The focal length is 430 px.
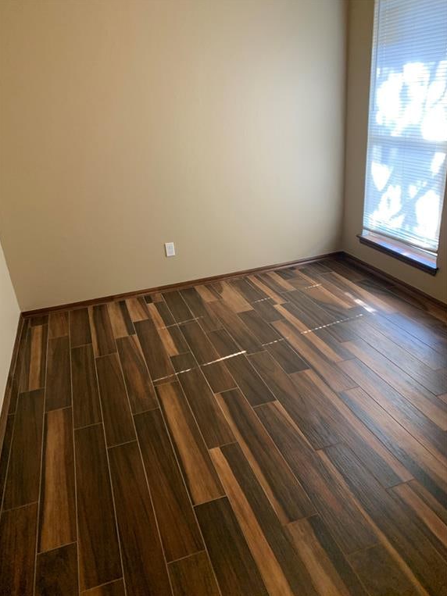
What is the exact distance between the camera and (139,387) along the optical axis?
2369 millimetres

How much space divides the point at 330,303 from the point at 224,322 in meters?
0.78

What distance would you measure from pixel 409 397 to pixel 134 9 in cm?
282

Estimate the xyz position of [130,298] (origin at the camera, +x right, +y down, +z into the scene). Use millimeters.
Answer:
(-730, 6, 3420)

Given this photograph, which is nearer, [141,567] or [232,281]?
[141,567]

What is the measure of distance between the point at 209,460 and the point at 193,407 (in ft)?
1.21

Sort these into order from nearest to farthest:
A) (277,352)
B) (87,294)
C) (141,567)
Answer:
(141,567) < (277,352) < (87,294)

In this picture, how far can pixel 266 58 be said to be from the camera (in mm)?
3130

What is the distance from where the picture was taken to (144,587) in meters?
1.40

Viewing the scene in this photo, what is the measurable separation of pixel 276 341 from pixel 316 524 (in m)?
1.26

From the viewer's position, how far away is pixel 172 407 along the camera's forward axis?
86.6 inches

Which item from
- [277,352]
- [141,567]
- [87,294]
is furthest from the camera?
[87,294]

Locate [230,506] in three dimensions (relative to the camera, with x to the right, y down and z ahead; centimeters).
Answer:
(3, 79, 164)

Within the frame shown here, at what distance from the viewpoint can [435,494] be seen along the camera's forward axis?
162 cm

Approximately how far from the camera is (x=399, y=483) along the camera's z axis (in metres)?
1.67

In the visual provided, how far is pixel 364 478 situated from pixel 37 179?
8.75 feet

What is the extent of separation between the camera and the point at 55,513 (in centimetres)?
168

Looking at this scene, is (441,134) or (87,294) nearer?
(441,134)

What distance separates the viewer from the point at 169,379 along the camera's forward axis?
2.42 metres

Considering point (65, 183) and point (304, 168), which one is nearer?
point (65, 183)

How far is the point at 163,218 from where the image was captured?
3315 millimetres

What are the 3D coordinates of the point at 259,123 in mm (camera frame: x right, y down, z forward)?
(269, -1320, 3286)

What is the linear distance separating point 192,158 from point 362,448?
233 centimetres
